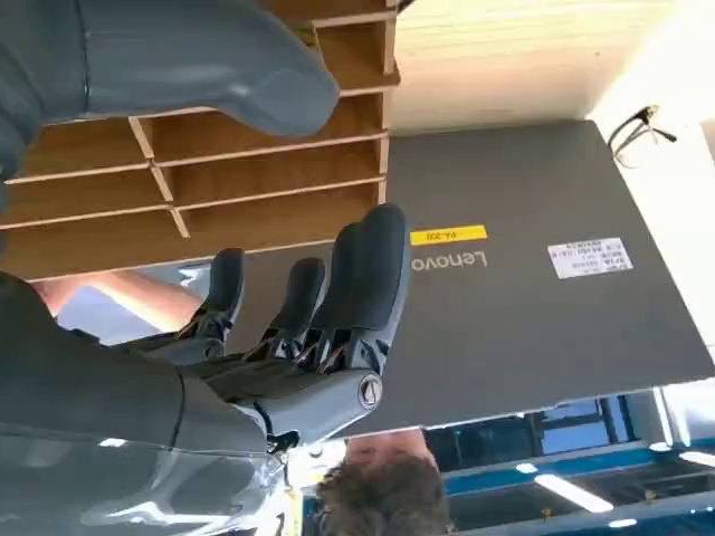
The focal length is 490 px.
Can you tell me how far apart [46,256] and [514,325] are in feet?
1.013

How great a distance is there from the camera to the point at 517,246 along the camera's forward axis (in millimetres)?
399

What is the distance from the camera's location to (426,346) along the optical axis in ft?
1.166

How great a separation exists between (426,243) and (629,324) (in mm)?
165

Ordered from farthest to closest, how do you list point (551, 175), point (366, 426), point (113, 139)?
point (551, 175), point (366, 426), point (113, 139)

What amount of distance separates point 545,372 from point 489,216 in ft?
0.440

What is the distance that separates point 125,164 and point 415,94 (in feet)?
0.850

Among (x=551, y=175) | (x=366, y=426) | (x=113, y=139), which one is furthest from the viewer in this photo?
(x=551, y=175)

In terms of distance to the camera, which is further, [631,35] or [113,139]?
[631,35]

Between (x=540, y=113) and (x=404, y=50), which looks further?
(x=540, y=113)

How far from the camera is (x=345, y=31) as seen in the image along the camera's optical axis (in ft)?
0.632

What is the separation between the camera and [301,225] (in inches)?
9.86

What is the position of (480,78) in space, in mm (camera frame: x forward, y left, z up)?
(380, -95, 147)

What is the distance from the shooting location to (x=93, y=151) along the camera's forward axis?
19.3cm

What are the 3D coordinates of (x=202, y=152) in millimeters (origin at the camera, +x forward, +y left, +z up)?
(196, 64, 47)

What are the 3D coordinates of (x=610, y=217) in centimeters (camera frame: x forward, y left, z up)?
(41.9, -21.4, 4.3)

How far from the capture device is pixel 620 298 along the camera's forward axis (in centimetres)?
38.5

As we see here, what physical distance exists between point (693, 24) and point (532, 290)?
0.221m

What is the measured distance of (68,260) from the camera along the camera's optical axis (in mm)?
238

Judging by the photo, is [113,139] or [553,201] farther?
[553,201]

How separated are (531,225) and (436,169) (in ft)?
0.307

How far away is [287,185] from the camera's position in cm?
22.5

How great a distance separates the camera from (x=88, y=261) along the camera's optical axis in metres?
0.238
